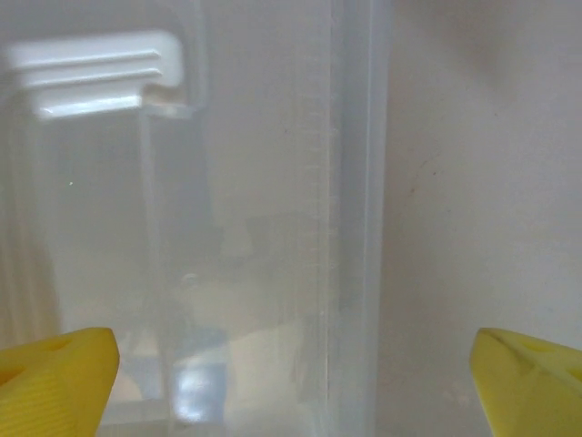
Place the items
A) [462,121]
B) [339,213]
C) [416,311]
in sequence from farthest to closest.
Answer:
[339,213] → [416,311] → [462,121]

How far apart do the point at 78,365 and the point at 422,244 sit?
12.0cm

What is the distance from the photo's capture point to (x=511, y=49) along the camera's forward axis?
10.7cm

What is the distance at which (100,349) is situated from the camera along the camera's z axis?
0.087 meters

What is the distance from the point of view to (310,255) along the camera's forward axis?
0.176 meters

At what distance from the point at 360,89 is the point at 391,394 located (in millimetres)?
140

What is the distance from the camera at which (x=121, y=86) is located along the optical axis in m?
0.170

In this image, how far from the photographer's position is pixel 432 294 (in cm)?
14.0

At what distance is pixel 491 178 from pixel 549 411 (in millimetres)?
72

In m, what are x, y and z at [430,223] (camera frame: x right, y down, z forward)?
(0.054, 0.002, 0.137)

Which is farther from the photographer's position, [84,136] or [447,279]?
[84,136]

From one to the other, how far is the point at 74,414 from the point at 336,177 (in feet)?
0.431

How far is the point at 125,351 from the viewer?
0.184 metres

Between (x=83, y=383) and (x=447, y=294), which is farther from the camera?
(x=447, y=294)

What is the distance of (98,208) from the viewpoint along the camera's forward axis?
0.176m

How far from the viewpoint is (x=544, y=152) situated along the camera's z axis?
103mm

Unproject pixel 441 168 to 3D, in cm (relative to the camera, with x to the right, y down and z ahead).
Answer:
(5.6, -1.8, 13.1)

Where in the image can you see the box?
(264, 227)
